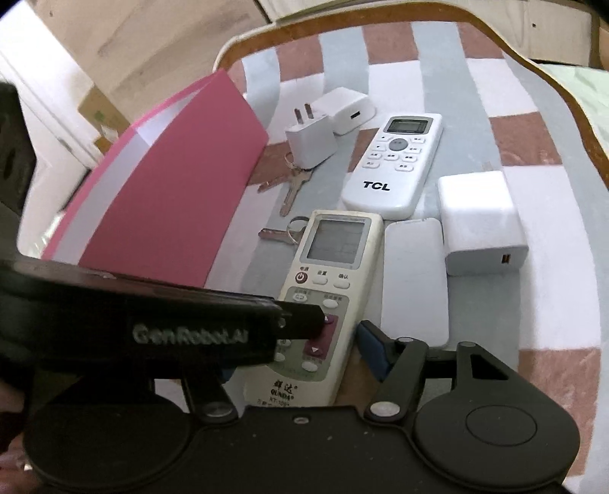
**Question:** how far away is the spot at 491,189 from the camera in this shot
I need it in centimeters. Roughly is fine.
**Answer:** about 14 cm

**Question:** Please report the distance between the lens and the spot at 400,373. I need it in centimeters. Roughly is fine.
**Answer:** about 7 cm

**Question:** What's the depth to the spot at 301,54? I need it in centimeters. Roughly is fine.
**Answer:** about 33 cm

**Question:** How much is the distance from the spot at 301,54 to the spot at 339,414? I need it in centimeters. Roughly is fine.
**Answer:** about 44 cm

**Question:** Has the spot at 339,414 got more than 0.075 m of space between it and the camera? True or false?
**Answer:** false

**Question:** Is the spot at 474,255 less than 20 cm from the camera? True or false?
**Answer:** true

